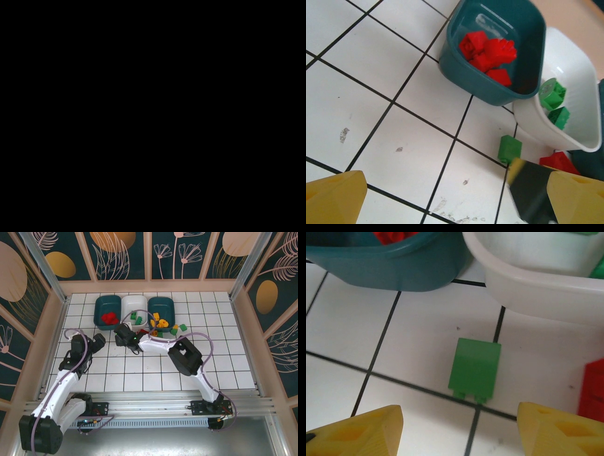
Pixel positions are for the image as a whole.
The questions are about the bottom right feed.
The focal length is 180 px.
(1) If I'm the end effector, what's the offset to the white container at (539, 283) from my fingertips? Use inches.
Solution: The white container at (539, 283) is 1.4in right, 2.4in up and 0.8in forward.
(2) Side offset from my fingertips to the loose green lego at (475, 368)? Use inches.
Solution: Roughly 0.5in right for the loose green lego at (475, 368).
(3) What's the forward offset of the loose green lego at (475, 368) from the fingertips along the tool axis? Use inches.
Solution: 1.6in from the fingertips.
